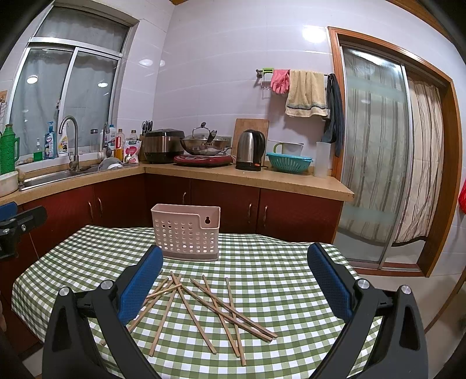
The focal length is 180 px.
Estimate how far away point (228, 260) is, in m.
0.491
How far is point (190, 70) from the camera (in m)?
1.326
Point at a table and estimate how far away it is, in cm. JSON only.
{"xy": [277, 274], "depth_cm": 43.5}
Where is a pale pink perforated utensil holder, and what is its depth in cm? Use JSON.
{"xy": [186, 233], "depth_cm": 44.9}
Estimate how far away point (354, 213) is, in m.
1.326
